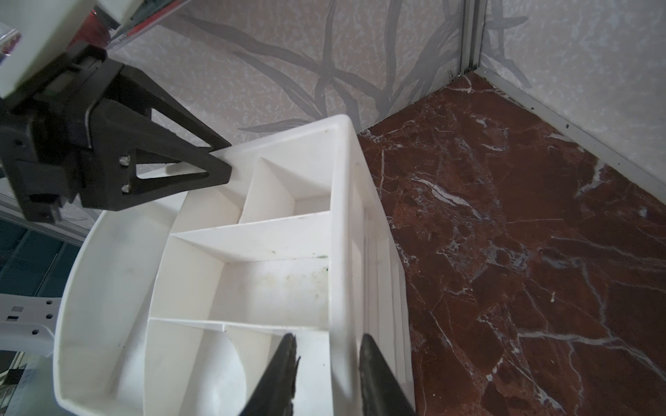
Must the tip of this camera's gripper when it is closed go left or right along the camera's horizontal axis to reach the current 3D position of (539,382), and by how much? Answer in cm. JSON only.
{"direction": "right", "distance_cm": 22.0}

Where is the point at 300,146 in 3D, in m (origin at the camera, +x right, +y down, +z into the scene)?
(-0.016, -0.039, 0.157)

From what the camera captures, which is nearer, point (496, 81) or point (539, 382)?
point (539, 382)

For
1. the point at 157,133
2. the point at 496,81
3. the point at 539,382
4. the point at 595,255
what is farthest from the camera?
the point at 496,81

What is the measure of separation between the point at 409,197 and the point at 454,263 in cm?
12.3

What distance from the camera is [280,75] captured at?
1.536 feet

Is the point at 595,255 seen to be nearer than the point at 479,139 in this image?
Yes

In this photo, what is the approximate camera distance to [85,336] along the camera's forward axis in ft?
0.573

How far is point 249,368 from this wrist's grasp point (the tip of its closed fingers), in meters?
0.070

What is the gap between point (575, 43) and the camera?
1.064 feet

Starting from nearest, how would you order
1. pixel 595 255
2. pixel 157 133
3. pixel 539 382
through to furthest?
pixel 157 133
pixel 539 382
pixel 595 255

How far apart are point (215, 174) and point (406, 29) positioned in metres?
0.480

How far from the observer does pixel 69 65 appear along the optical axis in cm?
13.6

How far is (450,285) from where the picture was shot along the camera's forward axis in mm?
313

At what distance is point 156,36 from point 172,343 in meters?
0.454

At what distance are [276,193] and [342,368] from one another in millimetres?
124

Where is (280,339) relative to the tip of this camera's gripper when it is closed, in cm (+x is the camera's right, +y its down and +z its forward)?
(-2.9, 2.5, 5.1)

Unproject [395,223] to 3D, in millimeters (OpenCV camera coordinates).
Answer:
(116, 22, 386)

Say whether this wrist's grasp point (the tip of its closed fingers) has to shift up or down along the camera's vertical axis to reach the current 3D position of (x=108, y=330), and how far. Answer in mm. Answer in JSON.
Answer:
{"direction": "down", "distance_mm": 39}

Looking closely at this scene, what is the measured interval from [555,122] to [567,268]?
0.774 ft

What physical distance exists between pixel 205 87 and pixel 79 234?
531mm

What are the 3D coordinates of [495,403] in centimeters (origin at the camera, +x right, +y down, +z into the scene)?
(17.9, 19.0, 24.5)

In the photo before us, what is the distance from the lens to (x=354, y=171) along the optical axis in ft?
0.460

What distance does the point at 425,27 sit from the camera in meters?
0.463

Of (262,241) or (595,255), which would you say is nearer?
(262,241)

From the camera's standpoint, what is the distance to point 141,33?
1.245 feet

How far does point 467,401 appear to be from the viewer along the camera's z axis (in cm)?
25.4
